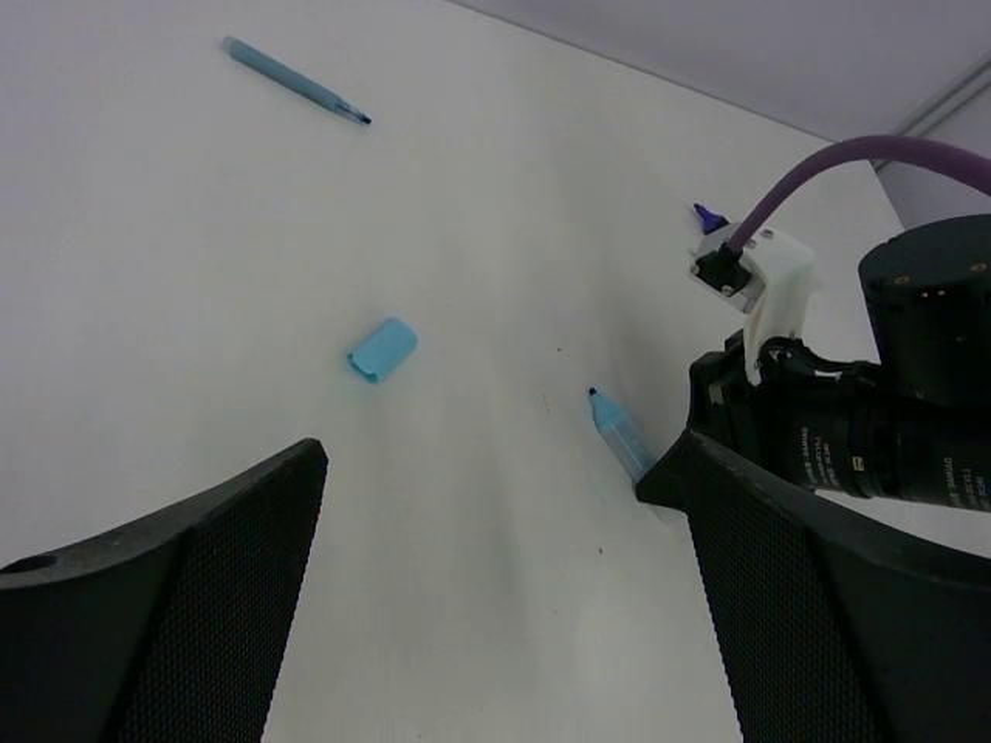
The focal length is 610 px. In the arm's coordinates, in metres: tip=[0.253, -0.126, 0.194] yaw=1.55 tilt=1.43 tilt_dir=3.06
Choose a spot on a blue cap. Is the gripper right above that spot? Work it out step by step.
Blue cap: pixel (390, 344)
Where the gripper would land: (337, 589)
Error right in the image ≈ 0.008 m
Error up in the image ≈ 0.133 m
Image right, in the arm's axes = (cos(yaw), sin(yaw)) = (cos(1.55), sin(1.55)) = (0.021, 1.000)
Image up, in the arm's axes = (-sin(yaw), cos(yaw)) = (-1.000, 0.021)
Move = error right × image right + error up × image up = 0.008 × (0.021, 1.000) + 0.133 × (-1.000, 0.021) = (-0.133, 0.011) m
Target = tip + move = (0.253, -0.126) + (-0.133, 0.011) = (0.120, -0.115) m
Length of the move = √((-0.133)² + 0.011²) = 0.133 m
Lined up (within 0.02 m)? 0.133 ≥ 0.02, so no
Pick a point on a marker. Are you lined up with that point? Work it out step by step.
Marker: pixel (239, 50)
Where the gripper would land: (337, 589)
Error right in the image ≈ -0.119 m
Error up in the image ≈ 0.336 m
Image right, in the arm's axes = (cos(yaw), sin(yaw)) = (cos(1.55), sin(1.55)) = (0.021, 1.000)
Image up, in the arm's axes = (-sin(yaw), cos(yaw)) = (-1.000, 0.021)
Move = error right × image right + error up × image up = -0.119 × (0.021, 1.000) + 0.336 × (-1.000, 0.021) = (-0.338, -0.112) m
Target = tip + move = (0.253, -0.126) + (-0.338, -0.112) = (-0.085, -0.238) m
Length of the move = √((-0.338)² + (-0.112)²) = 0.356 m
Lined up (within 0.02 m)? 0.356 ≥ 0.02, so no
